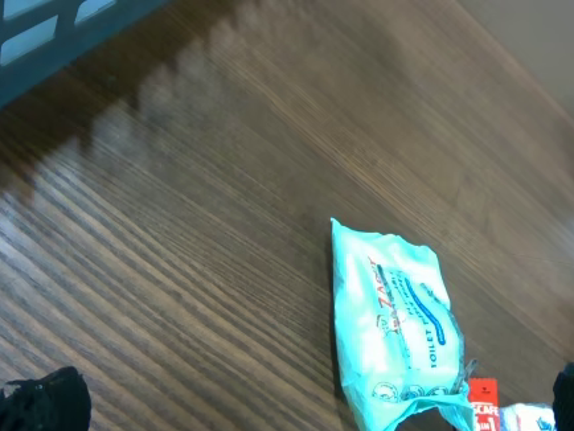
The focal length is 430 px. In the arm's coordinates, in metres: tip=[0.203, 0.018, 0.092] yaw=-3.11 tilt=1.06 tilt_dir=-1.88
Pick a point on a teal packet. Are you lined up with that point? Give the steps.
Teal packet: at (400, 337)
Going straight down, the gripper lands at: (190, 428)
Offset right in the image ≈ 0.083 m
Offset up in the image ≈ 0.043 m
Image right, in the arm's axes = (cos(yaw), sin(yaw)) = (cos(-3.11), sin(-3.11)) = (-1.000, -0.032)
Image up, in the arm's axes = (-sin(yaw), cos(yaw)) = (0.032, -1.000)
Move = offset right × image right + offset up × image up = 0.083 × (-1.000, -0.032) + 0.043 × (0.032, -1.000) = (-0.082, -0.046) m
Goal = tip + move = (0.203, 0.018) + (-0.082, -0.046) = (0.121, -0.028) m
Length of the move = √((-0.082)² + (-0.046)²) = 0.094 m
Lined up (within 0.02 m)? 0.094 ≥ 0.02, so no
